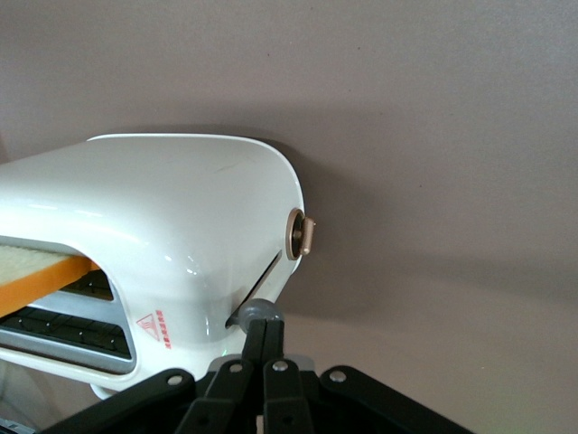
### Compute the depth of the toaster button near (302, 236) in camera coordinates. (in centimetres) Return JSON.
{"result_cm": 26.1}

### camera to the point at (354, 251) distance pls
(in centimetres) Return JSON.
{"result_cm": 30.1}

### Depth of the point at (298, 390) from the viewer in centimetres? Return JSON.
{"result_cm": 9.6}

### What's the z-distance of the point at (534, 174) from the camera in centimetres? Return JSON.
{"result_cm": 24.0}

